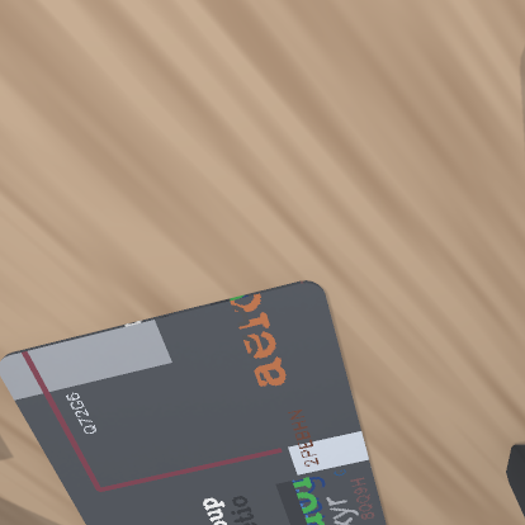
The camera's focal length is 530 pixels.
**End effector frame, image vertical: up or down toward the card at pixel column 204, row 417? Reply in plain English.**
Up, in the image.

